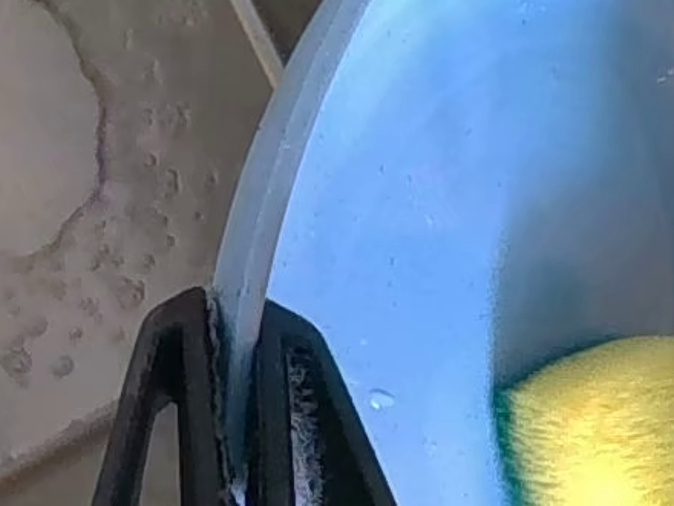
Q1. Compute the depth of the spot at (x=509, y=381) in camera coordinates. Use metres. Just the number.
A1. 0.196

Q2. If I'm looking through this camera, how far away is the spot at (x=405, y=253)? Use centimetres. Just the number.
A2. 17.4

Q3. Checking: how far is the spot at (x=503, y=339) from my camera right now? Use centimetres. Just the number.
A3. 19.4

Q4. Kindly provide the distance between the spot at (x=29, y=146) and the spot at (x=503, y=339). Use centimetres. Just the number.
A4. 37.9

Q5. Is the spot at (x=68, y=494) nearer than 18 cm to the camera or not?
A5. no

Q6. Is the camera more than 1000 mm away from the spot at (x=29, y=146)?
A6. no

